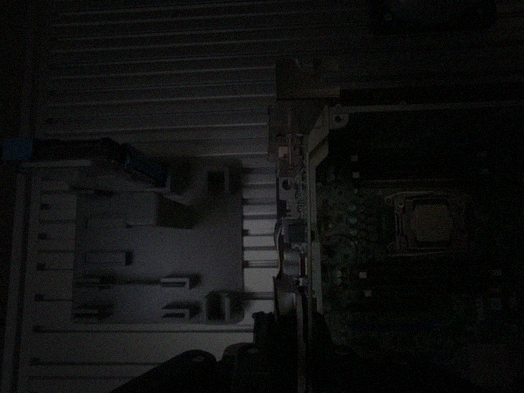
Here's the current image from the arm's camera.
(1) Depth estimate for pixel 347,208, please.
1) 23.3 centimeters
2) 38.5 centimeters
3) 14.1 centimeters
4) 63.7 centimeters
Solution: 2) 38.5 centimeters
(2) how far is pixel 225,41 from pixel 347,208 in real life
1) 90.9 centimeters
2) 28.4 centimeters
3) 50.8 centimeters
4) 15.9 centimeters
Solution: 2) 28.4 centimeters
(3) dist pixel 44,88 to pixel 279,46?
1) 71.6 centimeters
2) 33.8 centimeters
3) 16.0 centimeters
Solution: 2) 33.8 centimeters
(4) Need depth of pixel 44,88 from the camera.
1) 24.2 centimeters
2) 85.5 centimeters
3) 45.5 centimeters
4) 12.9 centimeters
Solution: 3) 45.5 centimeters
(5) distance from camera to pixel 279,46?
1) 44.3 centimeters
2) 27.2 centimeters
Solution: 1) 44.3 centimeters
